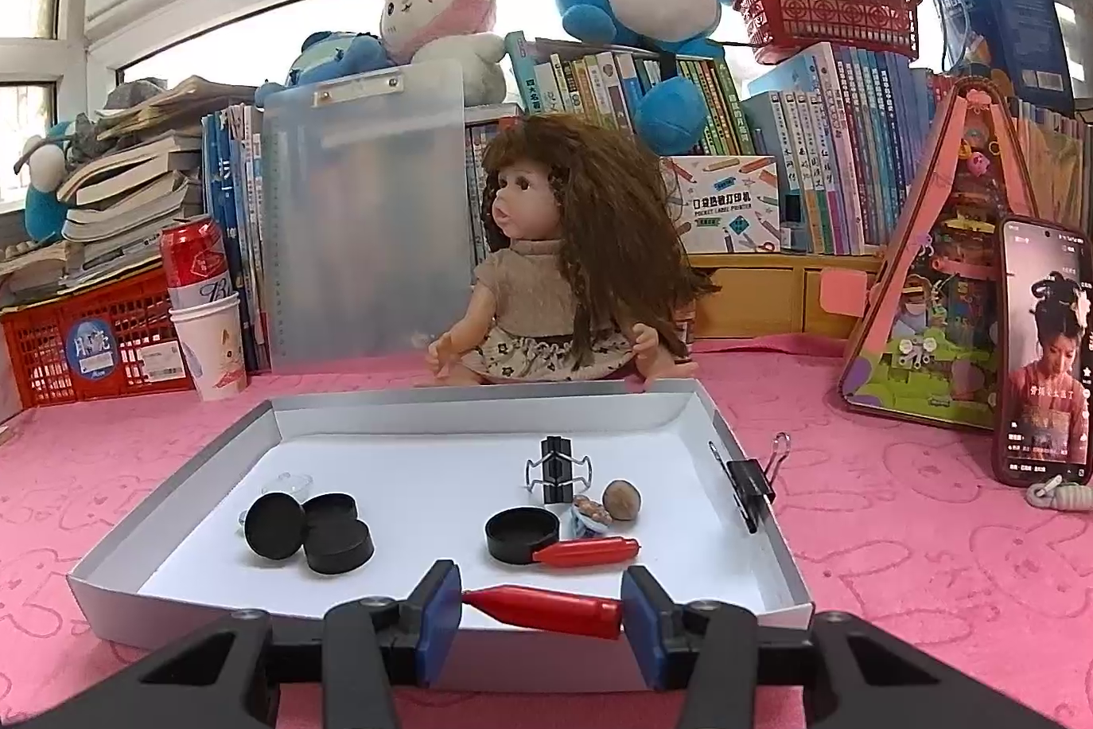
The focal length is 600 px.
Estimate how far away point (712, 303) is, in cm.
55.3
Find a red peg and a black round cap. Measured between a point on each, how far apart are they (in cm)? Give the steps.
Red peg: pixel (597, 549), depth ≈ 25.2 cm
Black round cap: pixel (518, 531), depth ≈ 27.1 cm
Gap in the image plane ≈ 3.5 cm
Depth gap = 27.1 - 25.2 = 1.9 cm
Total distance = √(gap in the image plane² + depth gap²) = √(3.5² + 1.9²) = 4.0 cm
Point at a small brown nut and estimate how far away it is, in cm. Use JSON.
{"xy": [620, 498], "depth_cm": 28.3}
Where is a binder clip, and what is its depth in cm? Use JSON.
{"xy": [558, 466], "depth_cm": 29.8}
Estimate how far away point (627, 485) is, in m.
0.286
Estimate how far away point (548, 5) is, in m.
0.590
